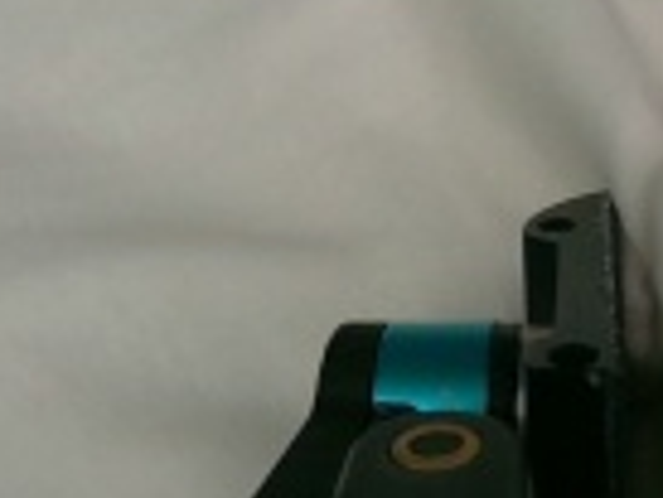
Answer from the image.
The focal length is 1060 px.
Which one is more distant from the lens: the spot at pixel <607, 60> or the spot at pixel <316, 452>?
The spot at pixel <607, 60> lies farther out.
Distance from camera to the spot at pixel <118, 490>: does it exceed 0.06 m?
Yes
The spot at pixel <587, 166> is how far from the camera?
0.12 m from the camera.
